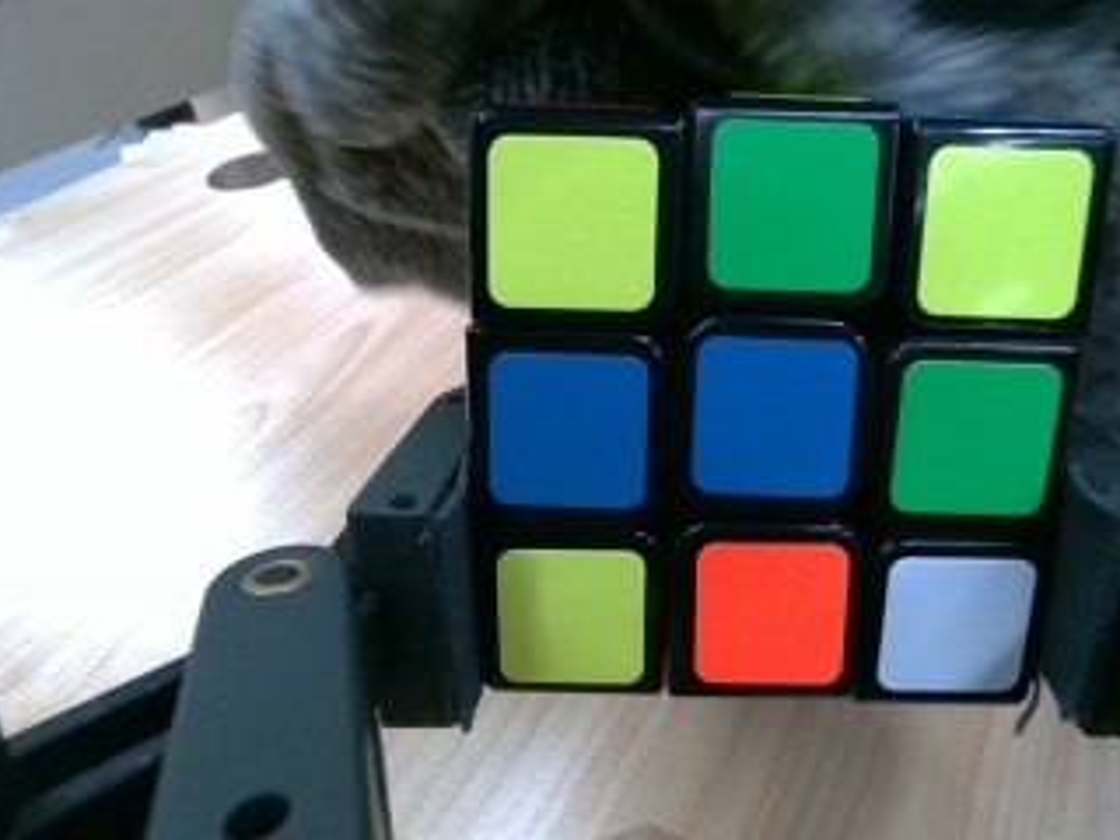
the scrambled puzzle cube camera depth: 7.6 cm.
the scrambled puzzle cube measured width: 5.9 cm.
